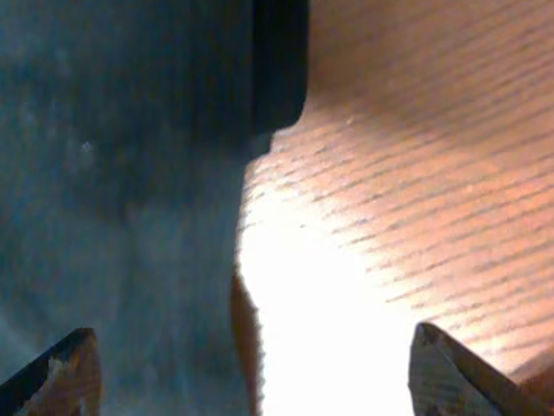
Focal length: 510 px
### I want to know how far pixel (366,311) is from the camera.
16.5 cm

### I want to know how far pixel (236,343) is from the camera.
17.2 cm

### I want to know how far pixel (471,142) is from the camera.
14.9 cm

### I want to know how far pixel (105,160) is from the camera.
15.6 cm

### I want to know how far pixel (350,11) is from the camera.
14.2 cm

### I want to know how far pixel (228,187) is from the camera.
15.7 cm

